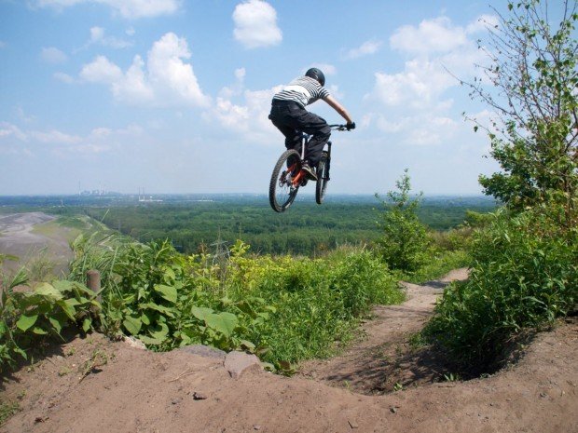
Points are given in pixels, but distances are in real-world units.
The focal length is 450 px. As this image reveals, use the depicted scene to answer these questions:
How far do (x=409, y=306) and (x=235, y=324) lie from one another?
14.0 feet

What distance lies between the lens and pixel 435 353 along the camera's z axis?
169 inches

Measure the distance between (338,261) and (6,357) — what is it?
6.56 metres

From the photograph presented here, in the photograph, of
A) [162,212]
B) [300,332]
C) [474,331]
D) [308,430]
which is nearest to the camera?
[308,430]

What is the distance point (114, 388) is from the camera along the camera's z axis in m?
3.14

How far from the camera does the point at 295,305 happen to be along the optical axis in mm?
6445

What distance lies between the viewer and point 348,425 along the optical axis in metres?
2.57

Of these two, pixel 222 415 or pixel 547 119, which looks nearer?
pixel 222 415

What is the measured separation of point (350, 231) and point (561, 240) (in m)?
19.8

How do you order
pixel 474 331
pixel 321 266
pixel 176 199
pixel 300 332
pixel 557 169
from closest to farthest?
pixel 474 331
pixel 557 169
pixel 300 332
pixel 321 266
pixel 176 199

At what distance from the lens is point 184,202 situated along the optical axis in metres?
22.7

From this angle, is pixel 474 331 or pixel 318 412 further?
pixel 474 331

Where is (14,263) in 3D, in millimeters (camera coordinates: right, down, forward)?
(-2244, 381, 3713)

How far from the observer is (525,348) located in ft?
10.4

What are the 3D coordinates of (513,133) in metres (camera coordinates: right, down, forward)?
(2.48, -0.92, 5.02)

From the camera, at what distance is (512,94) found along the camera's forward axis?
4.99 meters

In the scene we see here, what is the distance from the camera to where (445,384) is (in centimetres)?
291

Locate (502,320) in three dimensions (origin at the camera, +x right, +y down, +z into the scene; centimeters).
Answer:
(168, 82, 358)

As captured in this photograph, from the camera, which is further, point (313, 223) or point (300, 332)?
point (313, 223)

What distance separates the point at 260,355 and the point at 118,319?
135 cm

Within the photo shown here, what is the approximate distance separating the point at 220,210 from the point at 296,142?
607 inches

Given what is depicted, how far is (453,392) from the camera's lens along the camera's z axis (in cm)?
270

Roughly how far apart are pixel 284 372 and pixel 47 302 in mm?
2031
